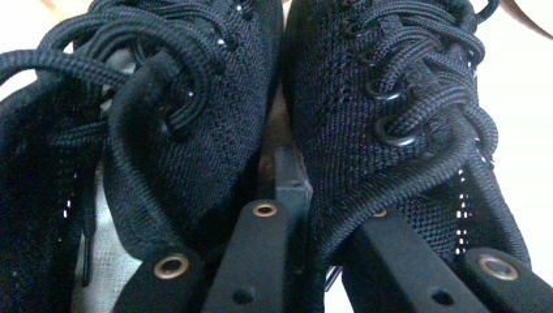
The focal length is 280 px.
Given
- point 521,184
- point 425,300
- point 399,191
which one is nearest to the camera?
point 425,300

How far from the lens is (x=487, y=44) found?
188mm

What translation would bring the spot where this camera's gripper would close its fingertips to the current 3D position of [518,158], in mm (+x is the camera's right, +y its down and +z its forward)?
(140, -7, 61)

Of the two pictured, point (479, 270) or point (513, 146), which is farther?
point (513, 146)

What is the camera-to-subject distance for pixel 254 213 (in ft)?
0.24

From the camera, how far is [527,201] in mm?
169

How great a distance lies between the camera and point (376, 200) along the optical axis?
2.74 inches

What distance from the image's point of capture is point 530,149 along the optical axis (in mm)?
175

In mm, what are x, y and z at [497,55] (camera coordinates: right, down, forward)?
(147, -68, 187)

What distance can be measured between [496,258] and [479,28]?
0.19 meters

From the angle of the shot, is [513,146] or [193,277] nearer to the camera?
[193,277]

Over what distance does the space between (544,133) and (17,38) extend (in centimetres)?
34.9

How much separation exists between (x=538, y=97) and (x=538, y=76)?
0.01m

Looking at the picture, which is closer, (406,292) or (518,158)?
(406,292)

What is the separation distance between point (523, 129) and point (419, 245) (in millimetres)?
176

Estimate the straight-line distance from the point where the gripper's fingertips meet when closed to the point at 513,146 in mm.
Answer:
152

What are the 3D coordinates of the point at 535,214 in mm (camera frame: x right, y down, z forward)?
(154, 34, 167)

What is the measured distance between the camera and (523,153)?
0.17 m

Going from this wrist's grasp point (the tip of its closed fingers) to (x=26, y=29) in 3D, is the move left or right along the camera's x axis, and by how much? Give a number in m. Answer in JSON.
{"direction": "left", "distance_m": 0.178}

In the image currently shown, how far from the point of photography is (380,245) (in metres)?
0.06

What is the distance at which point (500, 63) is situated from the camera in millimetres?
186

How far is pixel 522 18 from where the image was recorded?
0.19m

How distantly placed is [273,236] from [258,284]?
14 millimetres

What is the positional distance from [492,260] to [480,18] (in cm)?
19.9

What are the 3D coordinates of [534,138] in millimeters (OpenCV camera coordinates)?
(162, -11, 176)

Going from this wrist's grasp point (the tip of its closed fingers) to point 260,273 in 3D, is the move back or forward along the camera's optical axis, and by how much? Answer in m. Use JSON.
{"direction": "back", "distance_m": 0.060}

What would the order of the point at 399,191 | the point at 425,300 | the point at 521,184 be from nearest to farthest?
the point at 425,300 → the point at 399,191 → the point at 521,184
